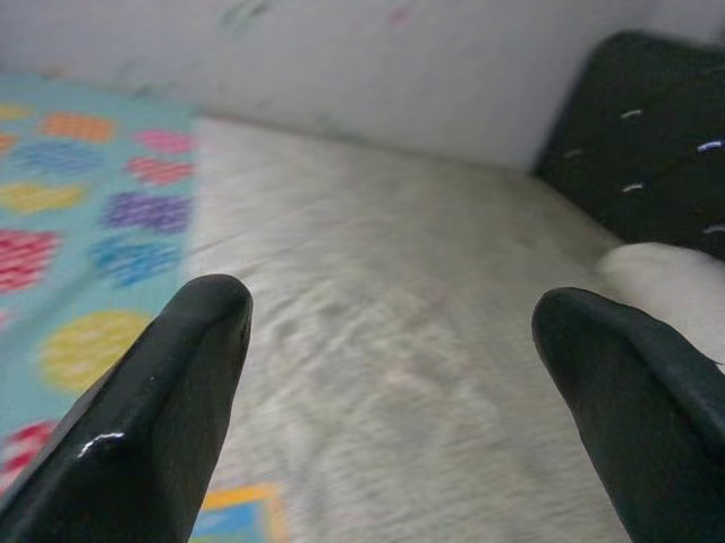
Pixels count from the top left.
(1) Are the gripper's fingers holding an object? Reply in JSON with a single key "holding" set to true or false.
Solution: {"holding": false}
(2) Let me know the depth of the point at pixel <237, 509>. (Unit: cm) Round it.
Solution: 44
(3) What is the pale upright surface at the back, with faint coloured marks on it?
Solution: A wall
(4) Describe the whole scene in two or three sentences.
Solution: Two dark gripper fingers reach over a pale grey, mottled surface in a blurry view. On the left is a light teal area covered in colourful rounded patches, and on the right are a black object with shiny marks and a soft-looking white shape. A pale wall with faint coloured marks runs along the back.
